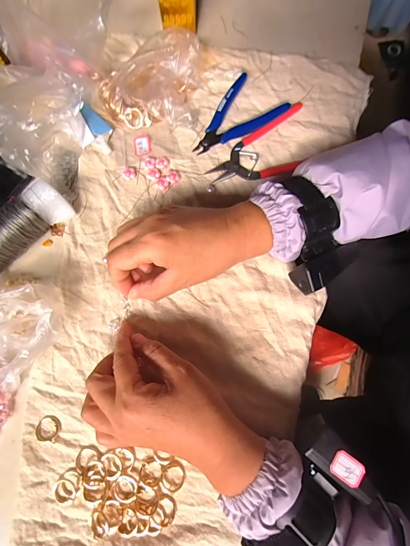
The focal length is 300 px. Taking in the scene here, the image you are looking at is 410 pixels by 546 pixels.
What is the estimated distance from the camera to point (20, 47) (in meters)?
0.336

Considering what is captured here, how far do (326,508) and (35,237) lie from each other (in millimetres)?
358

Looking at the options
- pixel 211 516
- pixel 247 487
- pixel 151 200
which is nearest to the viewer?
pixel 247 487

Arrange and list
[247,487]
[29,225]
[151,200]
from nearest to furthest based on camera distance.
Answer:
[247,487] → [29,225] → [151,200]

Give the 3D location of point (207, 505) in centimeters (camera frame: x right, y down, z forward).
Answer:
(0.2, 21.5, 27.2)

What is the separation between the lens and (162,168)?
1.138ft

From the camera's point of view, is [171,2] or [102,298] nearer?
[102,298]

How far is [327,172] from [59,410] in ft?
1.115

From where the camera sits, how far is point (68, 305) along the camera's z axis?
12.33 inches

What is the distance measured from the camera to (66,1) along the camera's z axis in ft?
1.028

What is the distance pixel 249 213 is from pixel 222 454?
0.202 metres

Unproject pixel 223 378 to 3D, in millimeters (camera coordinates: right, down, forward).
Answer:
(18, 104, 293)

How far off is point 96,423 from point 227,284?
177 mm

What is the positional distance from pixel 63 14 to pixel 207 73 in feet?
0.557

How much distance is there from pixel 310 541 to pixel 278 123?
0.403 metres

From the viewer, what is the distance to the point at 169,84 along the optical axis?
349 millimetres

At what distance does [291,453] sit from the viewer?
241mm

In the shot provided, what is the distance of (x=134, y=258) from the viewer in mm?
257

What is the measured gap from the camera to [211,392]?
0.248 m

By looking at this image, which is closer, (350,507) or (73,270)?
(350,507)

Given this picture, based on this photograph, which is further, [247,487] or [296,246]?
[296,246]

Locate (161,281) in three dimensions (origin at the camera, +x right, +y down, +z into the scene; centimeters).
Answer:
(-4.1, 0.8, 27.6)

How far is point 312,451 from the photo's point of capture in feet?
0.776
